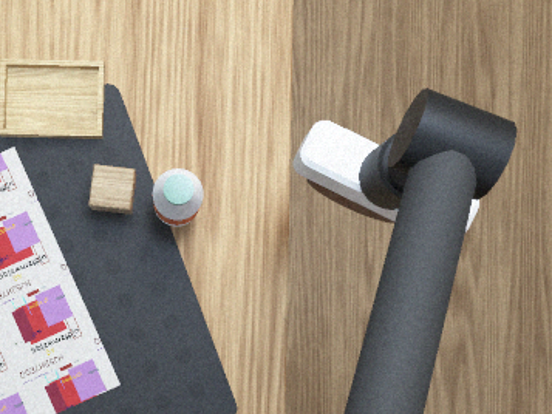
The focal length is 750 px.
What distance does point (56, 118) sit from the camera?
836 mm

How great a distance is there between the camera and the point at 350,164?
2.023ft

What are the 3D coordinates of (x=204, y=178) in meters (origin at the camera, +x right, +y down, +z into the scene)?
(-0.082, -0.033, 0.857)

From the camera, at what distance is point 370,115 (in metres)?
1.755

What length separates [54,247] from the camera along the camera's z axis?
821 millimetres

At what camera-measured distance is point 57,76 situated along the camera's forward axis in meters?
0.842

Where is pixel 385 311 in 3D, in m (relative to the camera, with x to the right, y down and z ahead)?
(0.059, 0.058, 0.420)

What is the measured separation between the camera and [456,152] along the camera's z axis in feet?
1.508

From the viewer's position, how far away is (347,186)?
0.620 metres

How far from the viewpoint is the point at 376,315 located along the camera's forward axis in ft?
1.388

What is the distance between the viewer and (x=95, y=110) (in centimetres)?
84.3
